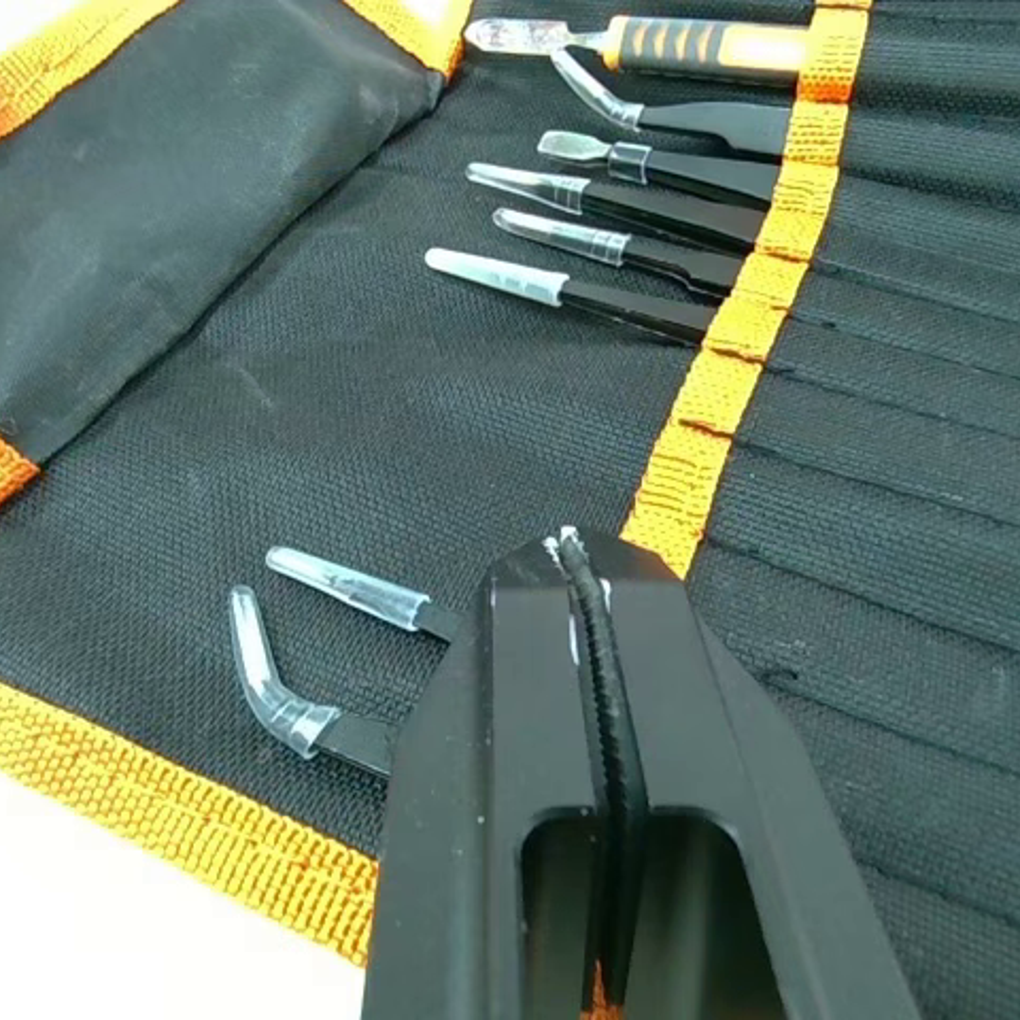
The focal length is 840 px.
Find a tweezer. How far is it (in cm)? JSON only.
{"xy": [678, 319], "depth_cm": 13.3}
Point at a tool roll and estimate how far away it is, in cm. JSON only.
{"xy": [122, 277], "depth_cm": 13.9}
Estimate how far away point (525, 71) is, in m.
0.180
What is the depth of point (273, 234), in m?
0.153
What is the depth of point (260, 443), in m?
0.125
